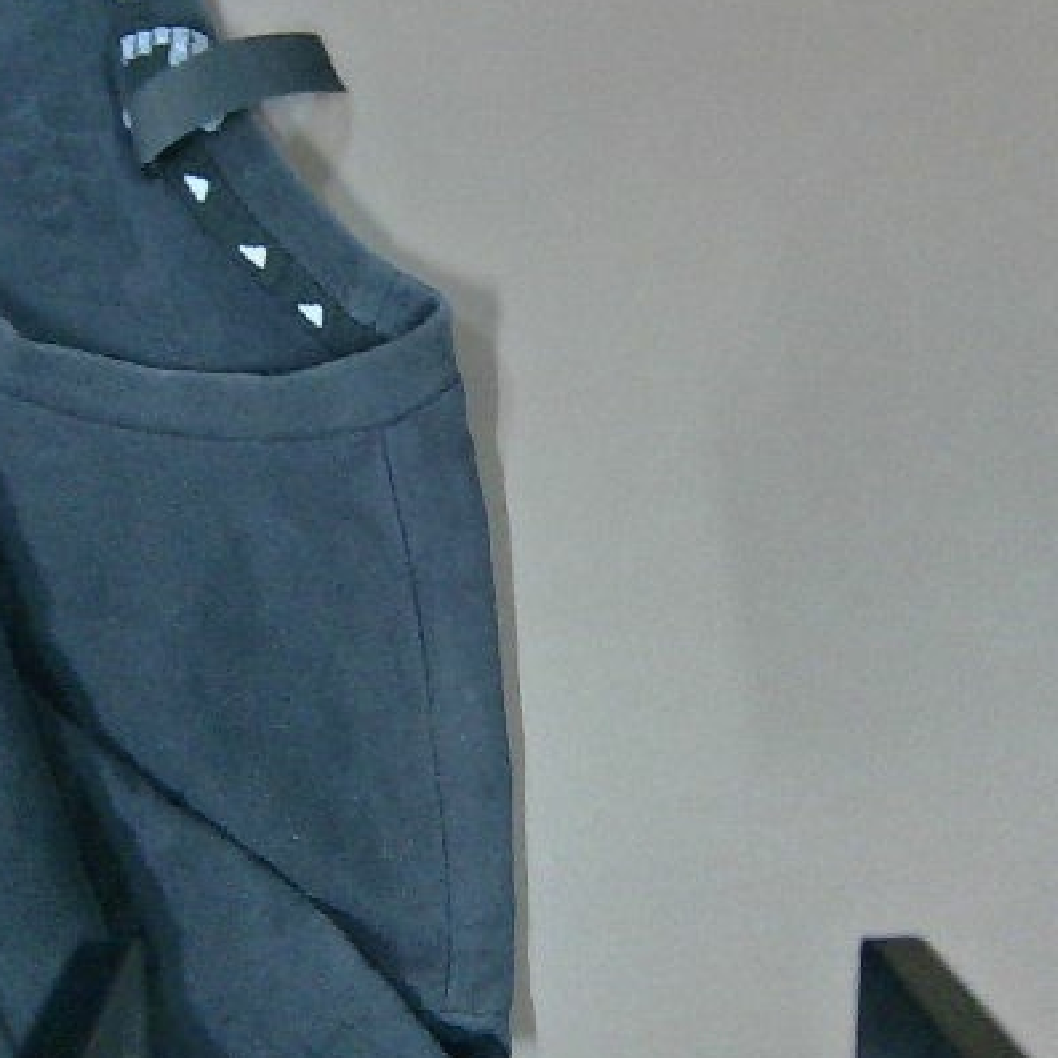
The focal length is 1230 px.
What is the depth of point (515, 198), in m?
0.29
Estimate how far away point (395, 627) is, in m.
0.27
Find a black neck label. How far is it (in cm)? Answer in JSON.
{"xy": [225, 75], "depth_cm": 28.1}
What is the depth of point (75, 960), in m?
0.13
